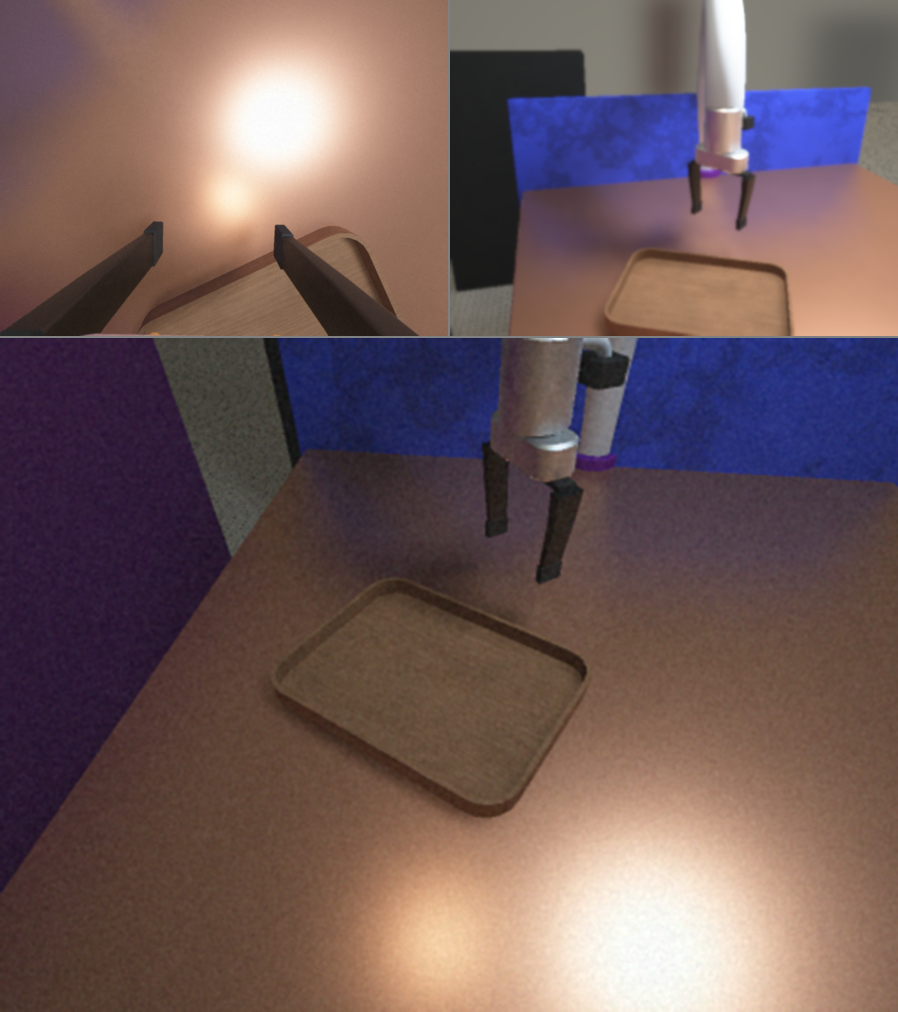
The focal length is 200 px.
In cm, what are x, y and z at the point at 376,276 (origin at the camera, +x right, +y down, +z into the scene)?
(16.4, 11.7, 21.6)

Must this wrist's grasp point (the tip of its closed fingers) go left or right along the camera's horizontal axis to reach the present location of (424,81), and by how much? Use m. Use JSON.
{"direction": "right", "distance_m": 0.226}

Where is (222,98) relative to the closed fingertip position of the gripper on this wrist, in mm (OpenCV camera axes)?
(3, -134, 56)

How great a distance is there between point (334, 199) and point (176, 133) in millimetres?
193

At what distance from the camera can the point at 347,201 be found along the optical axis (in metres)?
0.228

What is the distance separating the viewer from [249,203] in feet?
0.743

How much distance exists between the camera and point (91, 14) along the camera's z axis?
0.213m

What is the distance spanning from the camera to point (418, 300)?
236mm

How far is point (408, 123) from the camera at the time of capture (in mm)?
225

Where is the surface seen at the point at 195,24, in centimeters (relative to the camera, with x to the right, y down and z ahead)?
(-3.1, -15.4, 21.6)

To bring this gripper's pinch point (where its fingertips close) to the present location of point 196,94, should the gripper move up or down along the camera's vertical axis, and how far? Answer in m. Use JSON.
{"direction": "up", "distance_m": 0.138}

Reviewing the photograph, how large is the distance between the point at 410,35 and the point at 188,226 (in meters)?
0.323

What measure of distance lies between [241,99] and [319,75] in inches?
3.52

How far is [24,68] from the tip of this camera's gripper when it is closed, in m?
0.270

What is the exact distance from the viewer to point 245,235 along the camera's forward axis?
0.228 meters

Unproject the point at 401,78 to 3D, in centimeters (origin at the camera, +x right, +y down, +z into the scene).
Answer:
(19.7, -9.9, 22.3)

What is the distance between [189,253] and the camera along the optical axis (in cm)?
22.8

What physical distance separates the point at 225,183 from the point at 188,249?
8.6 cm

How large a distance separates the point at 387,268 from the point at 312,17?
0.294m

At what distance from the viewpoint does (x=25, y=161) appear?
0.220 m

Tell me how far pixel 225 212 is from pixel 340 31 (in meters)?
0.234

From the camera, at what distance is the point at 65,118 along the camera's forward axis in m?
0.218
